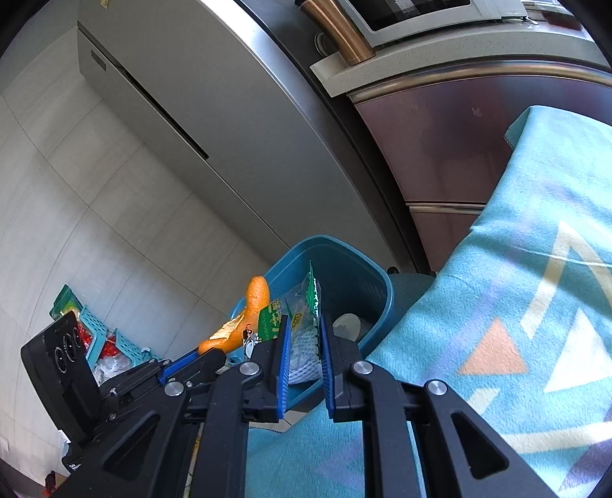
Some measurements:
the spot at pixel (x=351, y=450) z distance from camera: 9.1 centimetres
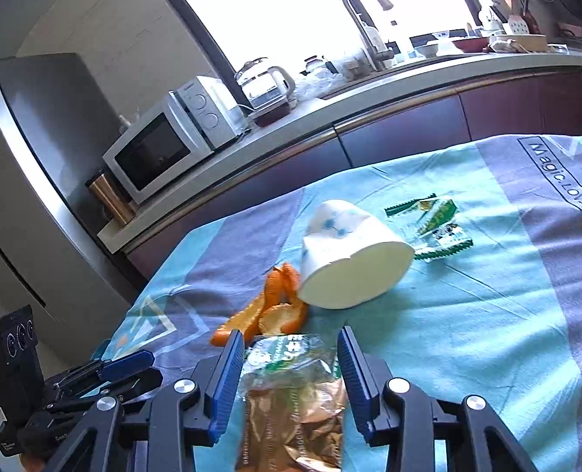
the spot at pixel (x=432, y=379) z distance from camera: 12.3 centimetres
